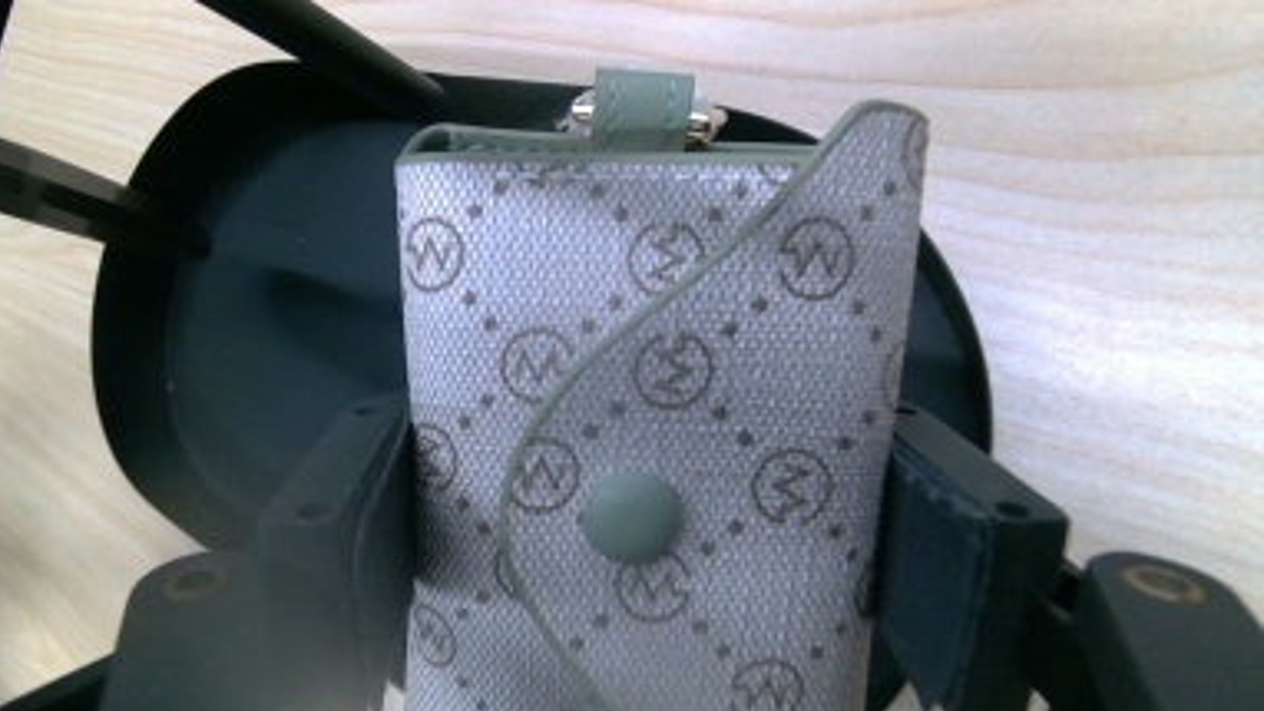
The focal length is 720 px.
The small green snap stud: how wide? I need it in inches.
0.4 in
What's the depth to the grey patterned key pouch?
1) 2.9 in 2) 1.9 in 3) 6.6 in 4) 4.4 in
1
The small green snap stud — depth?
1) 28.7 in 2) 3.0 in 3) 6.3 in 4) 13.5 in
2
